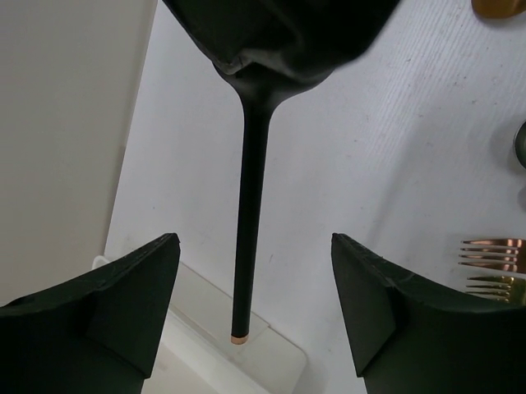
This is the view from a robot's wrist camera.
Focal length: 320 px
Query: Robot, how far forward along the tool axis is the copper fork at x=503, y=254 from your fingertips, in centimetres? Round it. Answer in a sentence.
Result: For the fingertips to be even with the copper fork at x=503, y=254, the arm must advance 4 centimetres.
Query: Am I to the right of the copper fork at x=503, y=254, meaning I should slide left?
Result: no
